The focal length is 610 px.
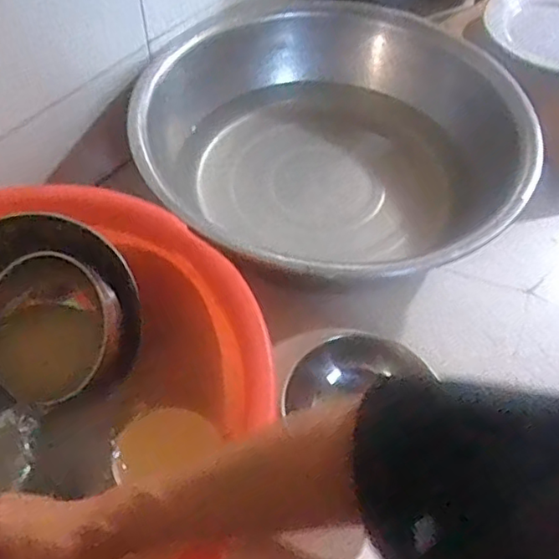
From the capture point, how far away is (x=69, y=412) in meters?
0.517

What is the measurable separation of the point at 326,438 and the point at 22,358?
354 millimetres

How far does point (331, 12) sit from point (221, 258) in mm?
443

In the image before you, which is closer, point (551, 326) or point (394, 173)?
point (551, 326)

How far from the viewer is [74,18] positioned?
2.064 feet

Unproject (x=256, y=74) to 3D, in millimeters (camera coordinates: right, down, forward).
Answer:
(-31, -273, 808)

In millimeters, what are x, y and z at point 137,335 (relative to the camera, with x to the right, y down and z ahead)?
(-131, 52, 556)

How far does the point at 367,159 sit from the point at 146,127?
1.015 ft

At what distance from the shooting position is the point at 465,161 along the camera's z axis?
77.1 centimetres

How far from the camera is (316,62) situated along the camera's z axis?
820mm

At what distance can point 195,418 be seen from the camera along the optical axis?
53.8 centimetres

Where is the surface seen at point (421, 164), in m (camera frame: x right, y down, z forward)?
(0.185, -0.150, 0.798)

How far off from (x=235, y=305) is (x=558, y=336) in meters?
0.379

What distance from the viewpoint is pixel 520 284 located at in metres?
0.708

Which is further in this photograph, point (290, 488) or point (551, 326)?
point (551, 326)

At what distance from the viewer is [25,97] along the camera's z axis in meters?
0.626

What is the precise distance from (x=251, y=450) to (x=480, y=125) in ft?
1.844

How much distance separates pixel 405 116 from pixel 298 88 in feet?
0.486

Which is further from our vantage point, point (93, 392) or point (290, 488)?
point (93, 392)

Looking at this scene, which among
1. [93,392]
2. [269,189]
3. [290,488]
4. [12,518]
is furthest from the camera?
[269,189]

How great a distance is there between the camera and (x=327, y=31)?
810 mm

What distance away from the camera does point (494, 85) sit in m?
0.734

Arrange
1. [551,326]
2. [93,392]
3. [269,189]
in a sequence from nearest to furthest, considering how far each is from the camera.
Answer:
[93,392] → [551,326] → [269,189]
